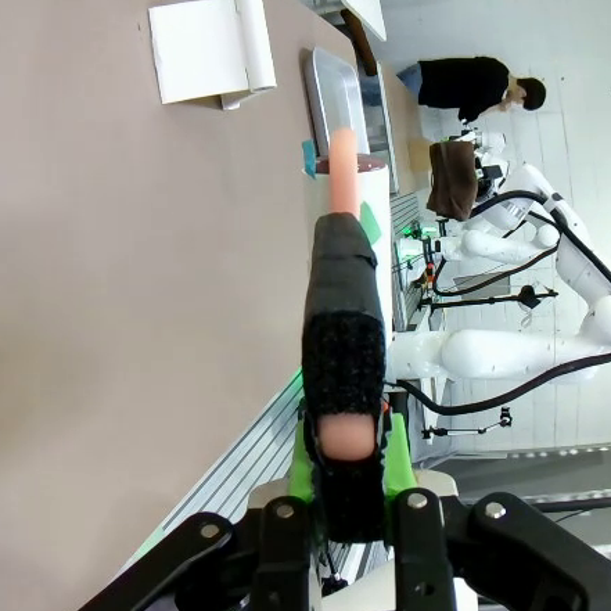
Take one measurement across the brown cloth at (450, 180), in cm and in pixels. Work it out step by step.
Physical size ≈ 8.7 cm
Opposite edges: (432, 179), (477, 182)
Apparent size = √((477 - 432)² + (182 - 179)²) = 45 px
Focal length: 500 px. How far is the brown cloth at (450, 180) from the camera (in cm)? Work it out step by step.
Depth = focal length · physical size / apparent size = 500 · 8.7 / 45 = 96.7 cm
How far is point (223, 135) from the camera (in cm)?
53.4
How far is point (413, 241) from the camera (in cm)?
249.2
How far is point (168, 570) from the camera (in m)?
0.087
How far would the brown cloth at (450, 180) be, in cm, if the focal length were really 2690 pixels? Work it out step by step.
Depth = focal length · physical size / apparent size = 2690 · 8.7 / 45 = 520.1 cm
